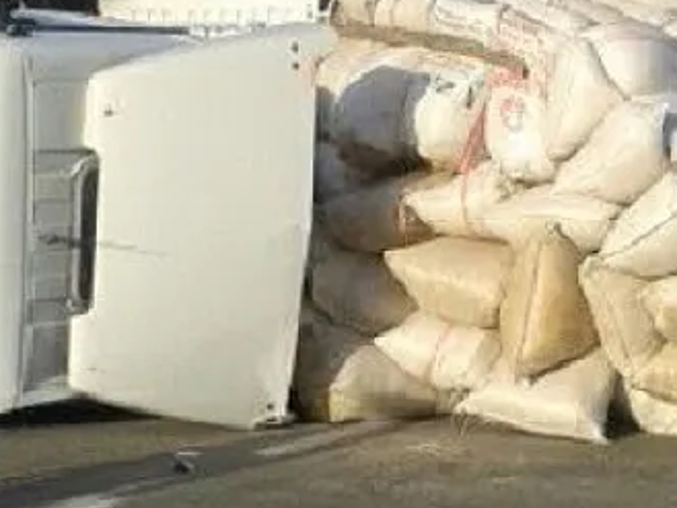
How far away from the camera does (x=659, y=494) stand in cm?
826

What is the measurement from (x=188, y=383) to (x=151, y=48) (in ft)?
4.69

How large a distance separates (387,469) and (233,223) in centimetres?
120

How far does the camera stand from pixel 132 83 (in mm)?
8789

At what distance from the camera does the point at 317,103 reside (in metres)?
10.1

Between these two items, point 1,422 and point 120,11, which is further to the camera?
point 120,11

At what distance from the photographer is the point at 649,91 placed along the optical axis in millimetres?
9469

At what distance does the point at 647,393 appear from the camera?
9.29m

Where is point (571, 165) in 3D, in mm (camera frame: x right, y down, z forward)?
(1001, -381, 9377)

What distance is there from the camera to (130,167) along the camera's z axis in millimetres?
8772

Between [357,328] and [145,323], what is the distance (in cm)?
134

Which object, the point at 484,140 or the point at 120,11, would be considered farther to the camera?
the point at 120,11

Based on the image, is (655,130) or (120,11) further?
(120,11)

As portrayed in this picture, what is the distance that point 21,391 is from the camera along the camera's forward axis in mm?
8699

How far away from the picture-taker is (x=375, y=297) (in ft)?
32.2

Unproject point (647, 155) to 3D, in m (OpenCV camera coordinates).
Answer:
(1.30, -0.42, 9.16)

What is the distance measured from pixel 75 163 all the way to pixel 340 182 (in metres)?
1.77

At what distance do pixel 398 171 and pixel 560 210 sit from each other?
3.72 feet

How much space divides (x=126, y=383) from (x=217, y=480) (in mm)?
764

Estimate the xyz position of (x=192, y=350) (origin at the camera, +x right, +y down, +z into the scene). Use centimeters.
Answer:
(-60, 40, 892)

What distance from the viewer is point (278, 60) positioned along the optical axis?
890cm
